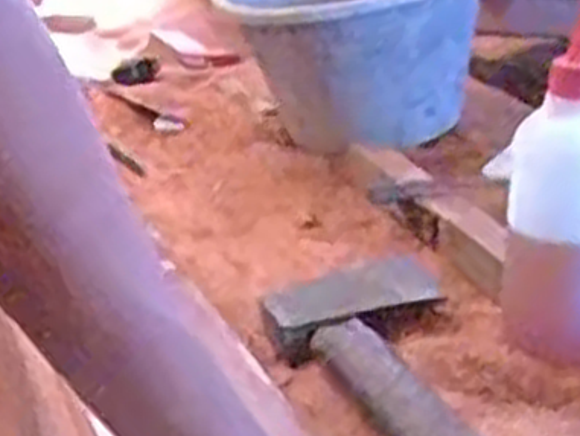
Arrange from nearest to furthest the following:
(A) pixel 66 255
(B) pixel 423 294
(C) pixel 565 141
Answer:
(A) pixel 66 255, (C) pixel 565 141, (B) pixel 423 294

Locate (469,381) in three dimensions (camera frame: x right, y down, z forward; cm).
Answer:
(11.0, 10.0, 76.4)

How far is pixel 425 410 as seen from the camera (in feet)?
2.213

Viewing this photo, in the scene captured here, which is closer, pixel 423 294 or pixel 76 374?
pixel 76 374

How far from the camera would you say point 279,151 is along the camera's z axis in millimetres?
1181

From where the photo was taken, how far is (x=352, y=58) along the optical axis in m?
1.230

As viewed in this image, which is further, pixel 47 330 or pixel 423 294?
pixel 423 294

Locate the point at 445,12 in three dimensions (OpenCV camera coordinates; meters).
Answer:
(0.151, -0.200, 1.210)

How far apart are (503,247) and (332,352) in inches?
6.39

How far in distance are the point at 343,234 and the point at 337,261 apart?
0.133 feet

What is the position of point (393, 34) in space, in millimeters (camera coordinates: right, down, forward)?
(100, -178, 1195)

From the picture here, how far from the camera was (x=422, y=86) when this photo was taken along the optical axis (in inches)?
46.99

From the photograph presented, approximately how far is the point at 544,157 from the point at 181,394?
44.0cm

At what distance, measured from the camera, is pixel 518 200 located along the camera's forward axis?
0.823 m

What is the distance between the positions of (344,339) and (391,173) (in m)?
0.314

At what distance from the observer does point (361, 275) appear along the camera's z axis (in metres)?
0.928

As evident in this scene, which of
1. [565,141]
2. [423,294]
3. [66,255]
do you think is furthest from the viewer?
[423,294]

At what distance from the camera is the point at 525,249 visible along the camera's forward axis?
2.737 feet

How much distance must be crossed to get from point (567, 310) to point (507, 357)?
0.057 m

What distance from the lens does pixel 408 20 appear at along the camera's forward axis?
1.187 meters

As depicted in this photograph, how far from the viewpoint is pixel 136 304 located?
1.401ft

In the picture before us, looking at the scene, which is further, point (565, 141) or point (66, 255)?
point (565, 141)

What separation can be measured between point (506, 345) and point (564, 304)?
4.7cm
